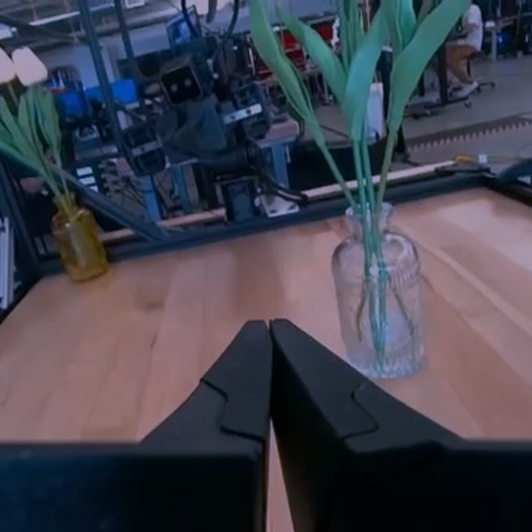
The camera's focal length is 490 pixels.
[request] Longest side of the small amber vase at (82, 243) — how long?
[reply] 126 mm
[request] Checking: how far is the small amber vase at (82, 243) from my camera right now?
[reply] 704 mm
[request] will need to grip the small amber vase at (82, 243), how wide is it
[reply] 60 mm
